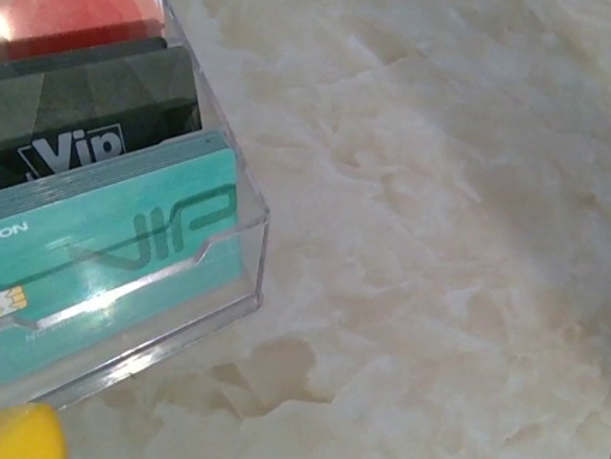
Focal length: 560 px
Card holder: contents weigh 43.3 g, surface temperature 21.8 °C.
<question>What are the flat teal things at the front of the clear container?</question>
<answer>Cards marked VIP</answer>
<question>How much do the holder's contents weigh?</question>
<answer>43.3 g</answer>
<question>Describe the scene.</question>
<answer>A clear plastic holder with stacks of teal, dark and red cards sits at the left on a pale marbled surface. Part of something yellow shows in the bottom left corner, and the right side of the surface is empty.</answer>
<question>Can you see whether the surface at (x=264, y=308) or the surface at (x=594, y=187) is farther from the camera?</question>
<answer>surface at (x=594, y=187)</answer>
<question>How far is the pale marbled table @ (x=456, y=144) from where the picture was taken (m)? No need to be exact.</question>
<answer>0.29</answer>
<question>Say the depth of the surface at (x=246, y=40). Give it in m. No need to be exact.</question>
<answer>0.28</answer>
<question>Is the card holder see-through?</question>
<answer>Yes, it is.</answer>
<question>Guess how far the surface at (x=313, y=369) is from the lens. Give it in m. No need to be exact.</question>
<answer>0.21</answer>
